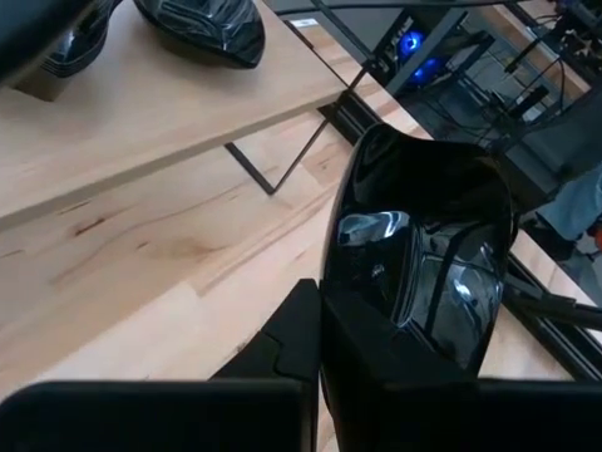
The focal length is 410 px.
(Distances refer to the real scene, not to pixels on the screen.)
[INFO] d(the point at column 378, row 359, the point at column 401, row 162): 8.3 centimeters
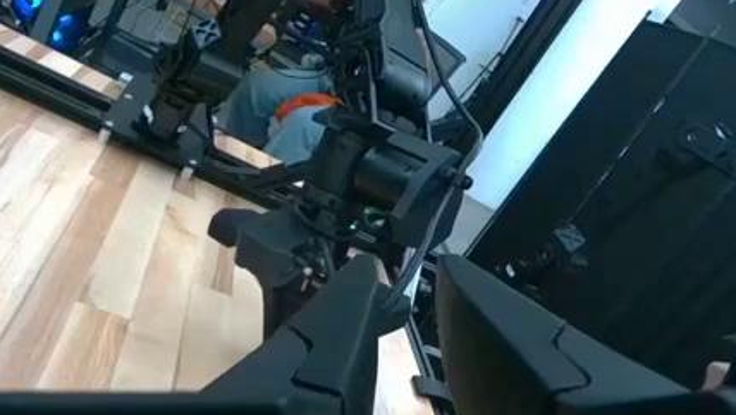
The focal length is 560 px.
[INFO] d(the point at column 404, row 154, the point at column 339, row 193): 5.7 centimeters
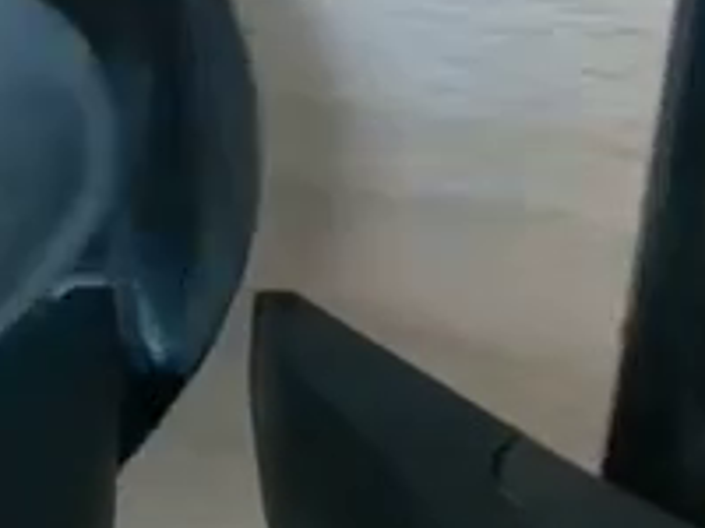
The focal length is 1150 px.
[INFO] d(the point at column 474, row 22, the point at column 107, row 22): 3.7 centimeters
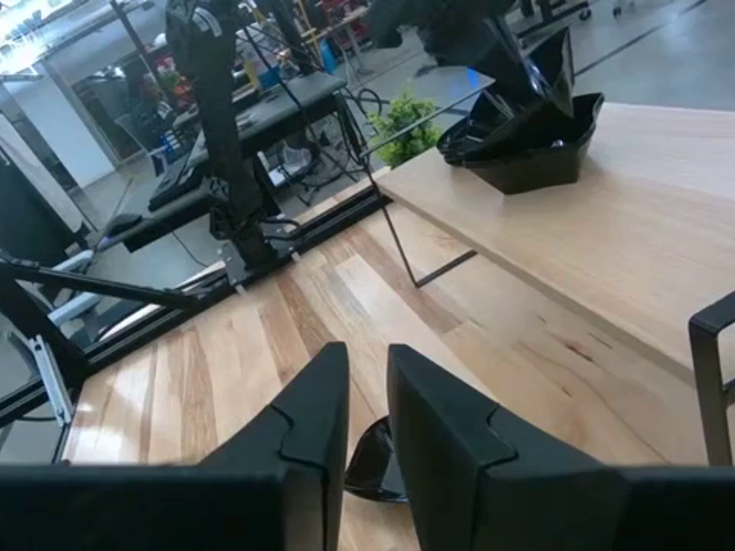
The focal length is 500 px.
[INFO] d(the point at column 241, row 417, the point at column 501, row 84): 41.5 centimeters
